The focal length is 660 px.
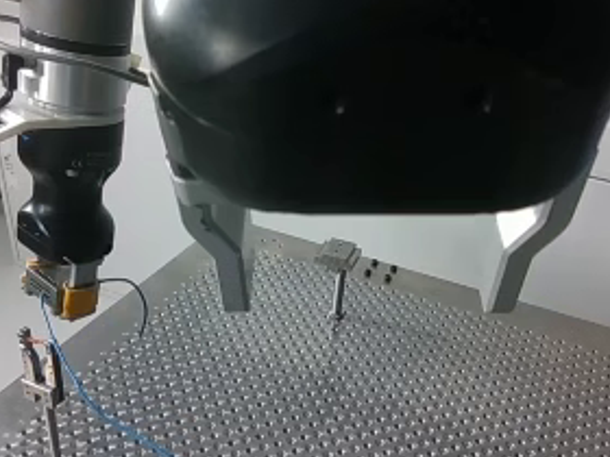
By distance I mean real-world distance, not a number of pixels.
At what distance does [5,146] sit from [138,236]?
45.2 cm

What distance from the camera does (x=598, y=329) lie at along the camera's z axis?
0.856 metres

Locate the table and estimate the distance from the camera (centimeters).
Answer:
(120, 429), 64.7 centimeters

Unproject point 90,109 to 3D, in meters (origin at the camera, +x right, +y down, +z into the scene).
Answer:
(-0.151, -0.083, 0.475)

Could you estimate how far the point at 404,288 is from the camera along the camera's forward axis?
90.7 centimetres

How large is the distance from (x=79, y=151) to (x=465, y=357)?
509 mm

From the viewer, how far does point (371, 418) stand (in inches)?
26.92

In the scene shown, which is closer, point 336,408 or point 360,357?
point 336,408

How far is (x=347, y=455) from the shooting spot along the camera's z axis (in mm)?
638

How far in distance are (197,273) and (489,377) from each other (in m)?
0.406

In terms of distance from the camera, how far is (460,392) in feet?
2.393

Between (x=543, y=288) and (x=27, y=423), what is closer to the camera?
(x=27, y=423)

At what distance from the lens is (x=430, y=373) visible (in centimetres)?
75.6

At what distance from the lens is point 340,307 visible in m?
0.832

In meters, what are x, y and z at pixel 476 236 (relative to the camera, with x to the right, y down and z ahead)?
(0.354, 0.016, 1.365)

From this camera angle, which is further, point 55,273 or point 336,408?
point 336,408

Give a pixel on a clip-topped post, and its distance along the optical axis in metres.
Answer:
(340, 268), 0.815 metres

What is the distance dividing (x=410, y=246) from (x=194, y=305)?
0.711m

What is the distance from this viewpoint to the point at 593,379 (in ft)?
2.511
